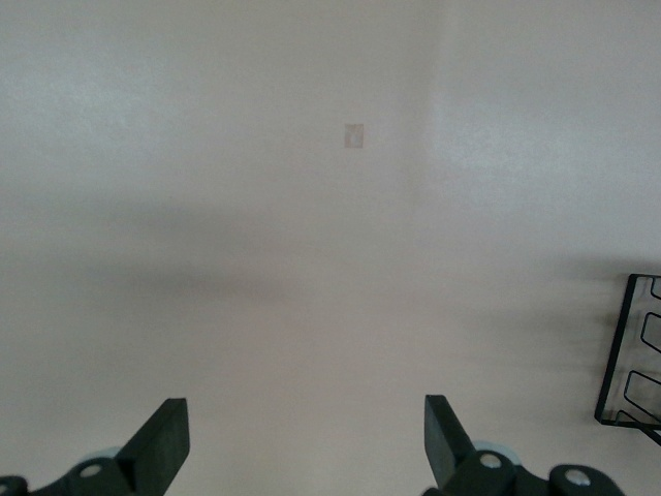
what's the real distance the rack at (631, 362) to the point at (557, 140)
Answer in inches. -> ~13.4 in
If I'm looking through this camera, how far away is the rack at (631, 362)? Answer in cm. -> It's roughly 57.2 cm from the lens.
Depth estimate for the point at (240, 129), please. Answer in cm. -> Somewhere near 50.7 cm.
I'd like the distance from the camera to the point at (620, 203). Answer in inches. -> Depth: 20.8 in.
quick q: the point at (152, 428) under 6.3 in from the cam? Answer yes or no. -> Yes
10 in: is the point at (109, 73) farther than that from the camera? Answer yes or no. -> Yes
